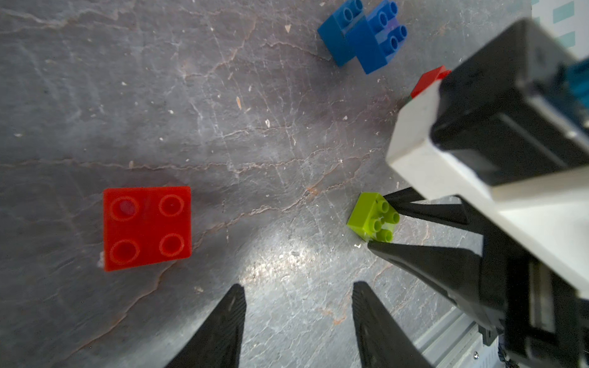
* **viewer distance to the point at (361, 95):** 18.3 cm
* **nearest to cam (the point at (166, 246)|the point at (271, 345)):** the point at (166, 246)
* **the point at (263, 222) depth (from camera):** 13.8 cm
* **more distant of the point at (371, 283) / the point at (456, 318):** the point at (456, 318)
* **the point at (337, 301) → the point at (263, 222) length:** 9.2 cm
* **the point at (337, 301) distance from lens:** 17.1 cm
